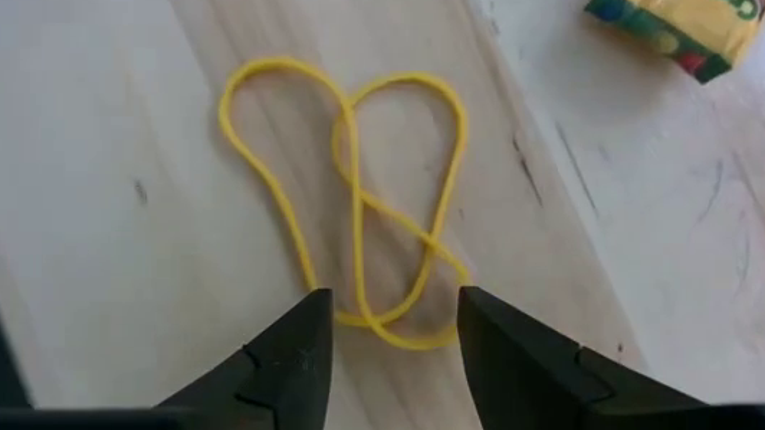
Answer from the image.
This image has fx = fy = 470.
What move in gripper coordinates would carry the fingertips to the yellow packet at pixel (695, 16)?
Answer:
6.4 cm right; 6.6 cm up; 1.9 cm forward
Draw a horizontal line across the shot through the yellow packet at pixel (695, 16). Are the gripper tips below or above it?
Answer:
Below
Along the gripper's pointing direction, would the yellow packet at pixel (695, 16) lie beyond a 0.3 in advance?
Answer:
Yes
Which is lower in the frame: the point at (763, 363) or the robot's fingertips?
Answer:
The point at (763, 363)
